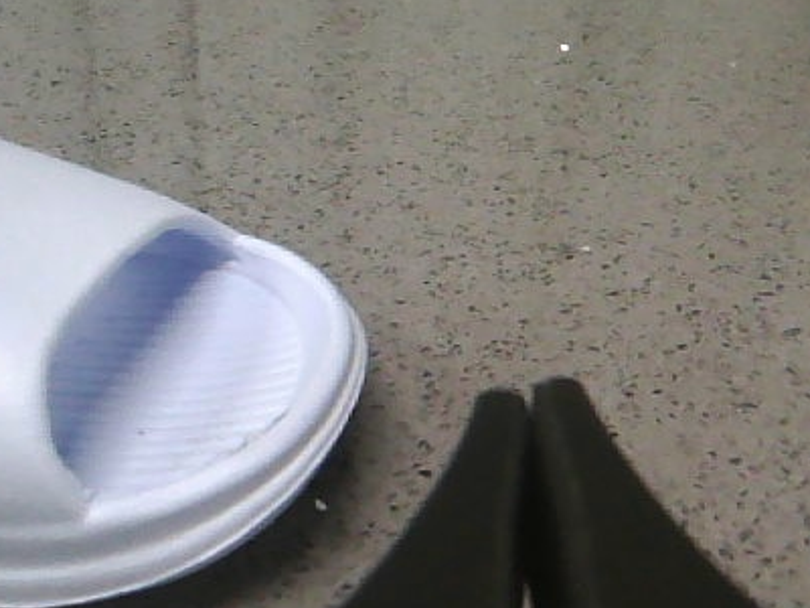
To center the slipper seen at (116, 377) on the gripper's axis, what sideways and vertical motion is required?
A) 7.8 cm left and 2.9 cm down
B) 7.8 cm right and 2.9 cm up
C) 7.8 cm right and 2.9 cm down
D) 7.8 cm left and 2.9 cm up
A
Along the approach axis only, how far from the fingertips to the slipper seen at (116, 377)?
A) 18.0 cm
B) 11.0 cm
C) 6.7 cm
C
